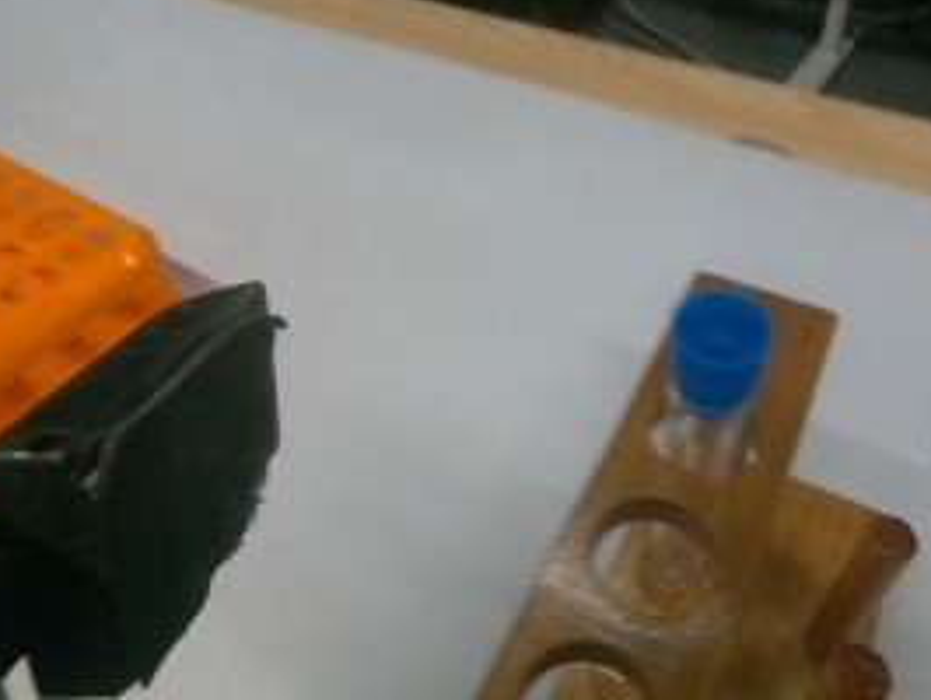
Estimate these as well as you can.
### How long would the blue cap be if I held it up to a ruler?
21 mm

### Give your best guess for how wide the blue cap is.
14 mm

### What distance separates the blue cap from the camera?
123 mm

